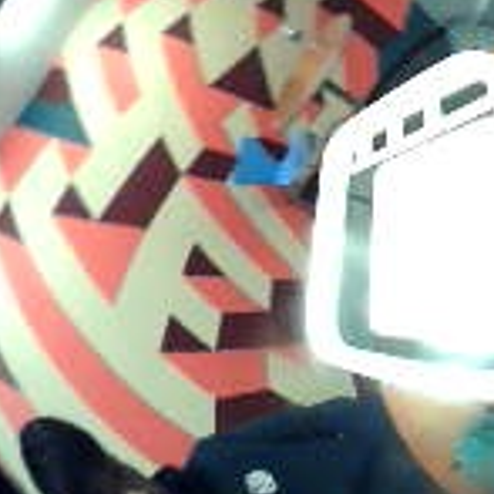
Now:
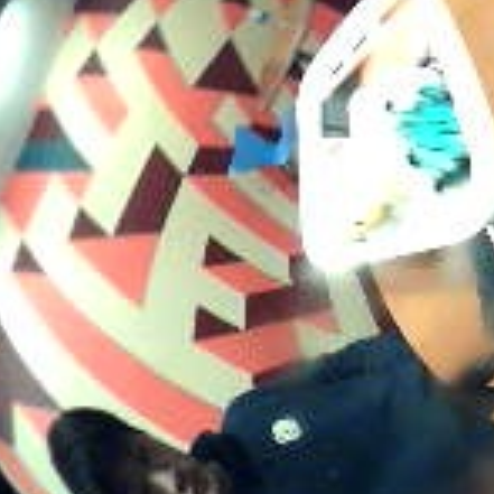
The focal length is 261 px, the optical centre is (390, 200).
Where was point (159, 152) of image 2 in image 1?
[162, 144]
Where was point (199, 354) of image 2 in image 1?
[165, 365]
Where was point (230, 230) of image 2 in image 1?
[218, 241]
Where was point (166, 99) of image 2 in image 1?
[180, 91]
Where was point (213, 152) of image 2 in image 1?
[216, 157]
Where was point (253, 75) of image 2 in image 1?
[273, 89]
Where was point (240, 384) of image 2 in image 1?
[201, 404]
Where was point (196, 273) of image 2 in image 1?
[175, 280]
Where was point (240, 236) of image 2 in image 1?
[226, 250]
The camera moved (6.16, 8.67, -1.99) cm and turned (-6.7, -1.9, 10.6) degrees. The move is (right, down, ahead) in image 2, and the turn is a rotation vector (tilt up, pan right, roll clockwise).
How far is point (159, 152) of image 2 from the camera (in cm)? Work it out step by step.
Same point in image 1: (162, 144)
Lens distortion: too large to triangulate
Depth by eye: about 152.8 cm
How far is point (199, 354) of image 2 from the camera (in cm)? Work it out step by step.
Same point in image 1: (165, 365)
Lens distortion: too large to triangulate
Depth by eye: about 90.7 cm
